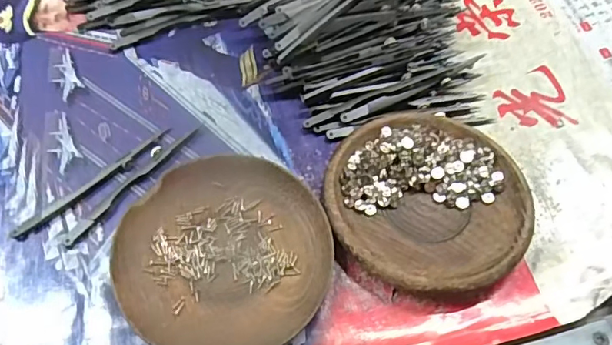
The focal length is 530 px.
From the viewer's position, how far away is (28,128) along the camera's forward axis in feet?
1.09

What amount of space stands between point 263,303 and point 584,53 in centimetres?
28.5

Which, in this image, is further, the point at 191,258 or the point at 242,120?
the point at 242,120

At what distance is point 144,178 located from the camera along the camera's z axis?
1.040 feet

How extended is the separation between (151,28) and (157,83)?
47mm

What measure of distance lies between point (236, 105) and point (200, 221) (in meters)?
0.09

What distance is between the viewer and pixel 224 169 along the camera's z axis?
311 millimetres

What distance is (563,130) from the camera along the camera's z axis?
338mm

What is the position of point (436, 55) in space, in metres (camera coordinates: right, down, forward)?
(0.087, -0.078, 0.349)

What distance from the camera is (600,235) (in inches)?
11.83

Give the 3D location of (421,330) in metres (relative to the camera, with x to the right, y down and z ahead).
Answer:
(0.060, 0.082, 0.273)

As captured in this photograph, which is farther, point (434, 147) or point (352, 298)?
point (434, 147)

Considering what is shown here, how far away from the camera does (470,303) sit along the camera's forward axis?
28.2cm

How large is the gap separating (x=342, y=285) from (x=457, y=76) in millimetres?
163

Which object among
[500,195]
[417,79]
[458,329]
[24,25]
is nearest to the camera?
[458,329]

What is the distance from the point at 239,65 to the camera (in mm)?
364

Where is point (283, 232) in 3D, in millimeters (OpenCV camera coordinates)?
(-13, 34, 296)

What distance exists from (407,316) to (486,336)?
1.59 inches

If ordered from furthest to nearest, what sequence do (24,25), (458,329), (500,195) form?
(24,25), (500,195), (458,329)

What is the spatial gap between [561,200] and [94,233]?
0.27 m

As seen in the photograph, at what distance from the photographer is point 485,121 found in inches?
13.41

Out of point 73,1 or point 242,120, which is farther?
point 73,1

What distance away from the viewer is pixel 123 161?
31.8 centimetres
